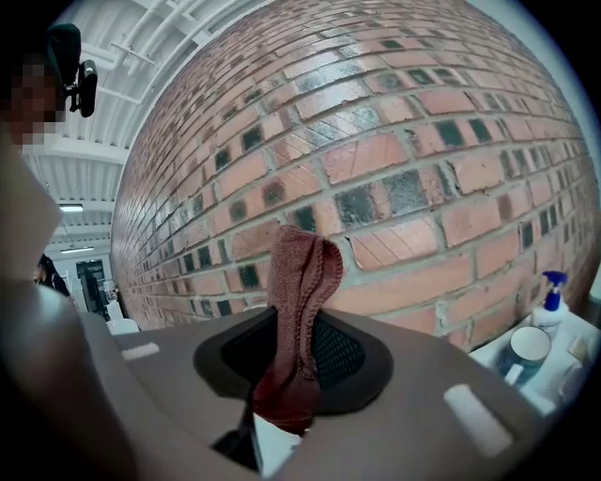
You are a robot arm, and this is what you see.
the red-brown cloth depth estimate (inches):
3.6
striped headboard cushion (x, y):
not in frame
